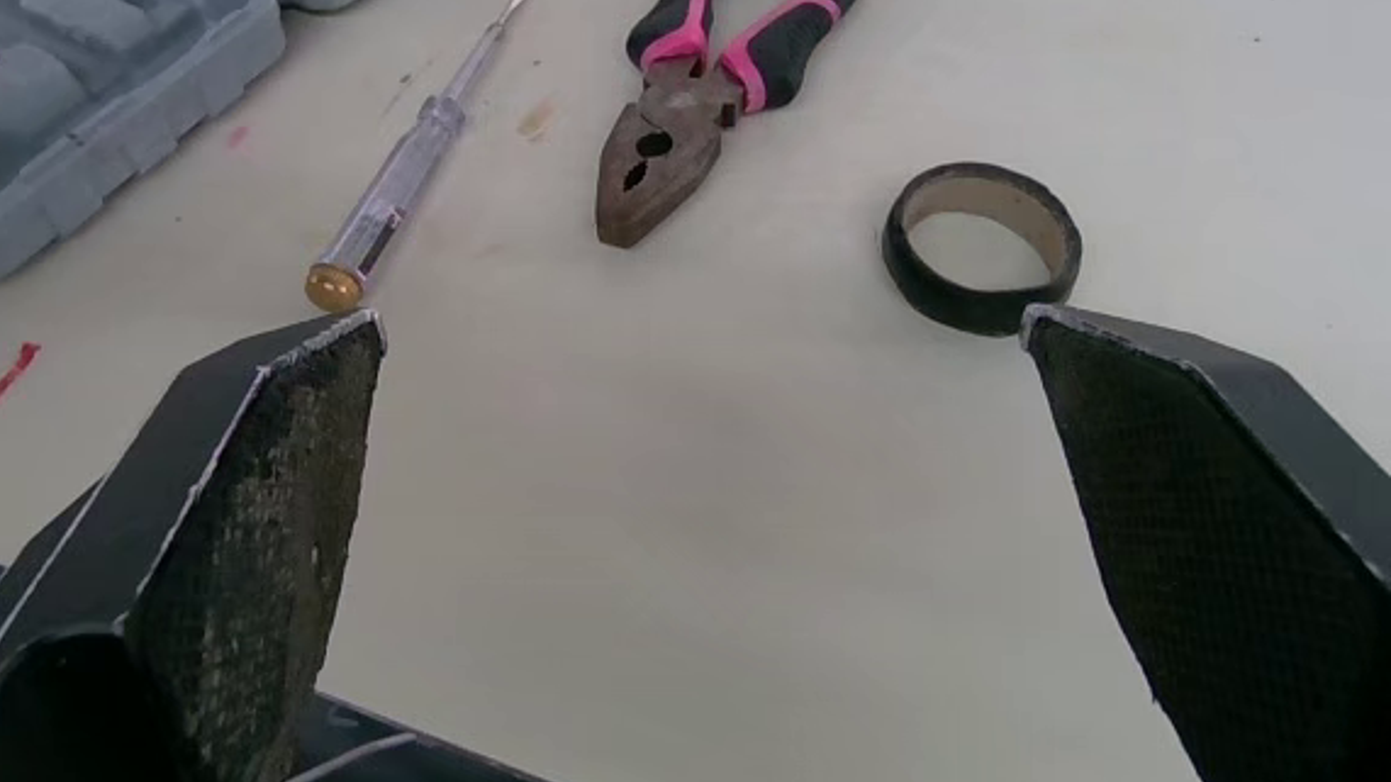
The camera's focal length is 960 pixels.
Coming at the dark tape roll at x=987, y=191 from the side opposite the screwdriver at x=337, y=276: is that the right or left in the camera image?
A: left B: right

B

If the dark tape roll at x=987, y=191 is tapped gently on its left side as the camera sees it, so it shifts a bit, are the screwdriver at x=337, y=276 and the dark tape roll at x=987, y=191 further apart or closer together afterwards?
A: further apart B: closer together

A

